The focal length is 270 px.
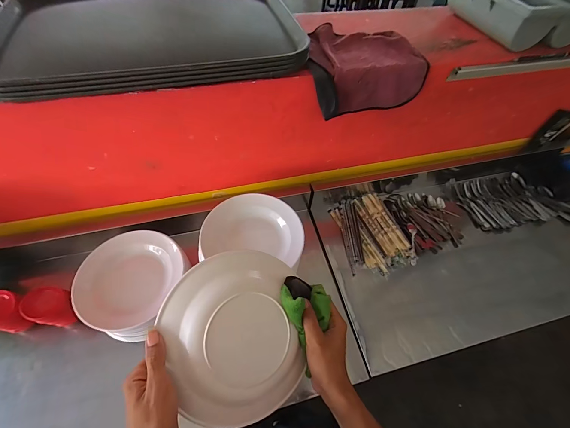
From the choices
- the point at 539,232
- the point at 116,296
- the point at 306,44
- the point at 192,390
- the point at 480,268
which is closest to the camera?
the point at 192,390

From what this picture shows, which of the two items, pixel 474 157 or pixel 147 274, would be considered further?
pixel 474 157

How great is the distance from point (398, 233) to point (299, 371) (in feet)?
1.763

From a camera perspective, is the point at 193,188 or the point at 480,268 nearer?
the point at 193,188

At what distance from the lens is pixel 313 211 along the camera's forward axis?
0.904 metres

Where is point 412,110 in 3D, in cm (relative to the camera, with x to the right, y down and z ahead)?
(32.4, -26.3, 69.7)

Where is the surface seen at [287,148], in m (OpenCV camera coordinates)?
(0.006, -0.164, 0.680)

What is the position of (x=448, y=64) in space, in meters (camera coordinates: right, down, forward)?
(0.366, -0.335, 0.612)

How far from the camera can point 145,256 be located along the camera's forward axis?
0.639 m

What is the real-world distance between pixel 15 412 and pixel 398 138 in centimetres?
108.1

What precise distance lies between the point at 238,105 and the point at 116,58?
10.30 inches

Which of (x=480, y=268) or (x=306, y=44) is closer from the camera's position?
(x=306, y=44)

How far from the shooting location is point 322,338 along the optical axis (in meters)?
0.369

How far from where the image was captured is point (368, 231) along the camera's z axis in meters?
0.814

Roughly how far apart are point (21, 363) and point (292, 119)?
80.7cm

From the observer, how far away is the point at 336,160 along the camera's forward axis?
765 mm

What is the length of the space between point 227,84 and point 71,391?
0.696m

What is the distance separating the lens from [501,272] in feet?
2.723

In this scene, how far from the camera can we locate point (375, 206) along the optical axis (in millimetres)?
850

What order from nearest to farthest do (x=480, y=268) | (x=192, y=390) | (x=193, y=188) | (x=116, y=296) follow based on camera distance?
(x=192, y=390)
(x=116, y=296)
(x=193, y=188)
(x=480, y=268)

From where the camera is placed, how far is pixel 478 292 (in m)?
0.785

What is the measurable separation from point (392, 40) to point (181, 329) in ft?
2.308

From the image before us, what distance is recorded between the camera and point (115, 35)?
0.545m
